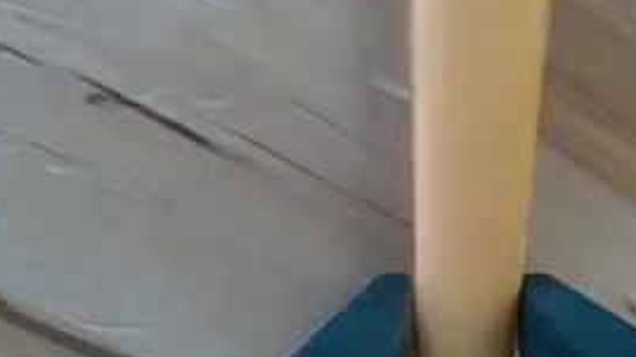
The distance from the camera to the spot at 322,3 is 88 mm.
The tan-handled utensil @ 485,55 lies at roughly 81 mm from the camera.
Looking through the camera, the spot at 547,327 is about 87 mm away.
